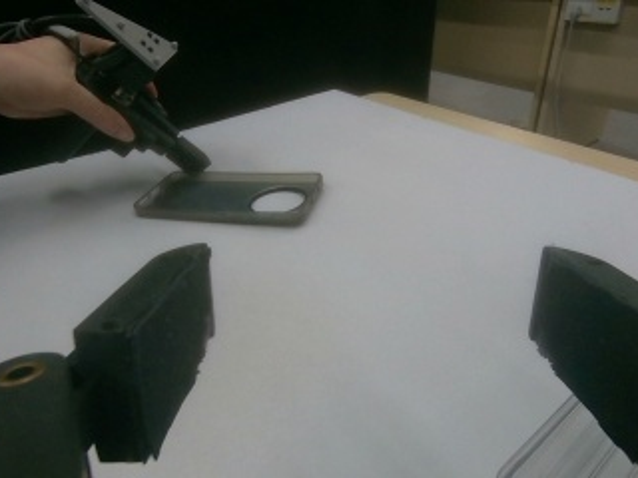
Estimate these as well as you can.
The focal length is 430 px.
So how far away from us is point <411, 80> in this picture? Looks like 149.8 centimeters.
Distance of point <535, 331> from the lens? I'd estimate 9.6 centimeters.
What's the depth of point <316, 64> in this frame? About 130.0 centimeters from the camera.
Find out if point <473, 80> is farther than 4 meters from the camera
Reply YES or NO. NO.
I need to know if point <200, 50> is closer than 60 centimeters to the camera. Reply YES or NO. NO.
